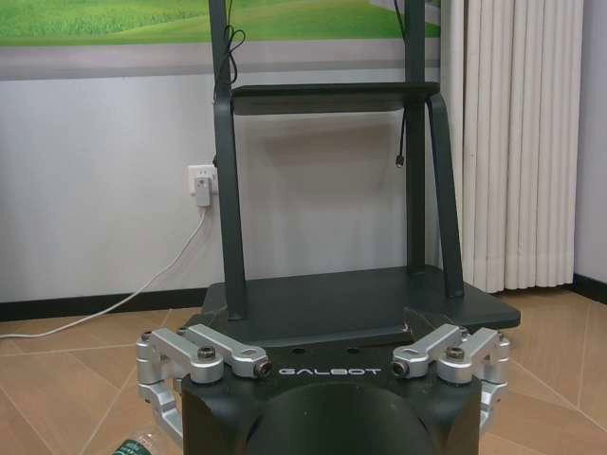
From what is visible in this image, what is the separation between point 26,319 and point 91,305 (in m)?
0.19

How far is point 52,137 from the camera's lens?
1.04 metres

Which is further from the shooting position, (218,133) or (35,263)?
(35,263)

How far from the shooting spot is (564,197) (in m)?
1.06

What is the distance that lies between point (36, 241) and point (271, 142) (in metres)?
0.75

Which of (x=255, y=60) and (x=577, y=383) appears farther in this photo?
(x=255, y=60)

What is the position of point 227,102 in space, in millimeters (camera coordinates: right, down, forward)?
(-165, -291, 844)

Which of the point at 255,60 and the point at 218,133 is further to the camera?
the point at 255,60

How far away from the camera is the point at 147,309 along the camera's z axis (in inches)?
44.83

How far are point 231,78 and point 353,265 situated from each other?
0.66 metres

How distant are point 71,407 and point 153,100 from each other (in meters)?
0.79

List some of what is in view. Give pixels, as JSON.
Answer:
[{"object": "bottle", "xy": [140, 444]}]

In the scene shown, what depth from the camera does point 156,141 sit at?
1070mm

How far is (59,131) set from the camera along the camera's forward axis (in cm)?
103.9

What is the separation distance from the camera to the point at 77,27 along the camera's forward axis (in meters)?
1.00

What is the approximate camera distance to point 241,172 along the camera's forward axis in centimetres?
110.2

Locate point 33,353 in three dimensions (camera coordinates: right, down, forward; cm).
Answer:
(-64.6, 30.0, 89.4)

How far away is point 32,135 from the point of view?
1.03 meters
